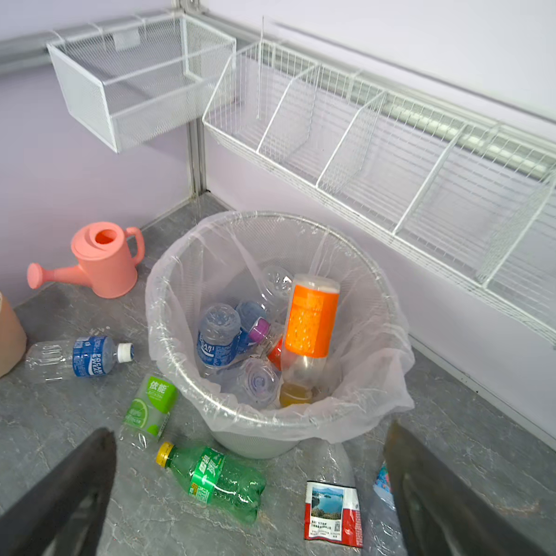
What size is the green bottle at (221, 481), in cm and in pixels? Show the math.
Actual size ≈ 15.8 cm
Endpoints: (158, 451), (260, 501)
Size in the image = √((260 - 158)² + (501 - 451)²) = 114 px
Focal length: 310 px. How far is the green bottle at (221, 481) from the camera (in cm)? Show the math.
Depth = focal length · actual size / size in the image = 310 · 15.8 / 114 = 43.0 cm
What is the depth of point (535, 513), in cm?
48.3
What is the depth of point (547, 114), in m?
0.34
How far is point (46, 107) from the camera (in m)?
0.52
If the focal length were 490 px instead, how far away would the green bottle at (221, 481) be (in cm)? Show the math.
Depth = focal length · actual size / size in the image = 490 · 15.8 / 114 = 67.9 cm
